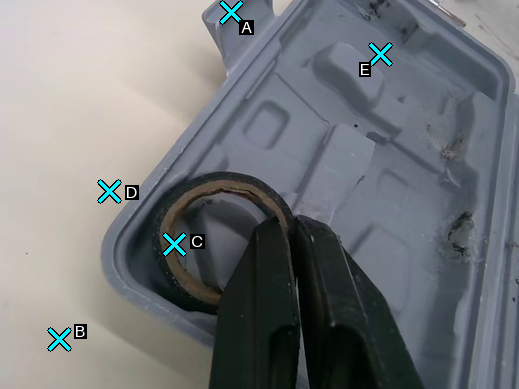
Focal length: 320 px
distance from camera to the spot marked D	4 inches
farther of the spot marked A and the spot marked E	the spot marked E
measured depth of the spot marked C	4 inches
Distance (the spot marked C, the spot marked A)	3 inches
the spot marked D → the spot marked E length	6 inches
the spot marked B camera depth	3 inches
